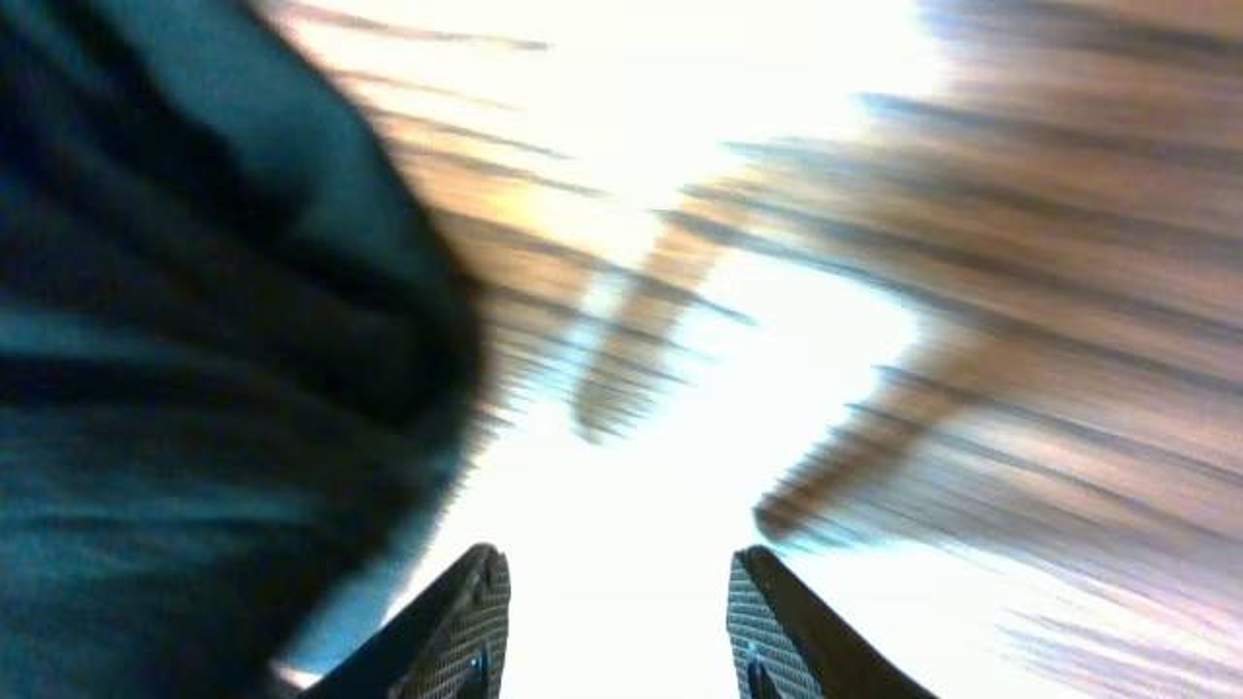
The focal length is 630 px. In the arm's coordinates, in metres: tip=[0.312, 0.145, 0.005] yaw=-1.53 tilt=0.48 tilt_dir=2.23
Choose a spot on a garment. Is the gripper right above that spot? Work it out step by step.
Garment: pixel (239, 321)
Going straight down, the gripper lands at: (653, 496)
Gap right in the image ≈ -0.068 m
Gap up in the image ≈ 0.026 m
Image right, in the arm's axes = (cos(yaw), sin(yaw)) = (cos(-1.53), sin(-1.53)) = (0.041, -0.999)
Image up, in the arm's axes = (-sin(yaw), cos(yaw)) = (0.999, 0.041)
Move = gap right × image right + gap up × image up = -0.068 × (0.041, -0.999) + 0.026 × (0.999, 0.041) = (0.023, 0.069) m
Goal = tip + move = (0.312, 0.145) + (0.023, 0.069) = (0.335, 0.214) m
Distance to move = √(0.023² + 0.069²) = 0.073 m
Lined up (within 0.02 m)? 0.073 ≥ 0.02, so no
